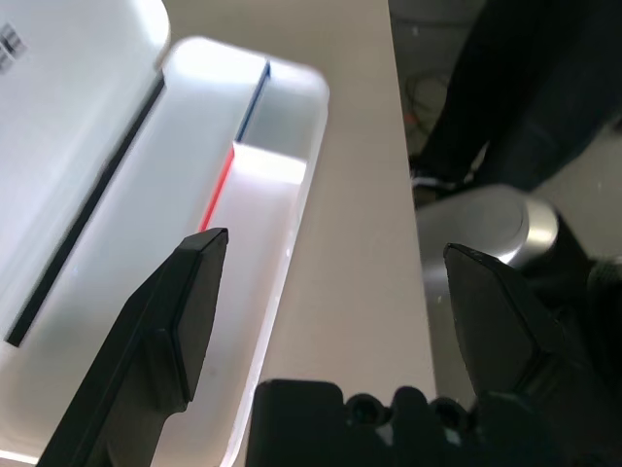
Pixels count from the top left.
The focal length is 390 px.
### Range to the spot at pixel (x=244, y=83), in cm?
21.0 cm

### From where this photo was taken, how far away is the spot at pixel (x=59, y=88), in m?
0.156 m

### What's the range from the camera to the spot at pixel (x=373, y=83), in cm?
23.2 cm

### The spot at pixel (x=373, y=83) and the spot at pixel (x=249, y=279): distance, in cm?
14.4 cm

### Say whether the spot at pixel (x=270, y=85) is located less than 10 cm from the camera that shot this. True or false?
False

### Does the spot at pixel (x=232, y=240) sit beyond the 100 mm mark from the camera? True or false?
True

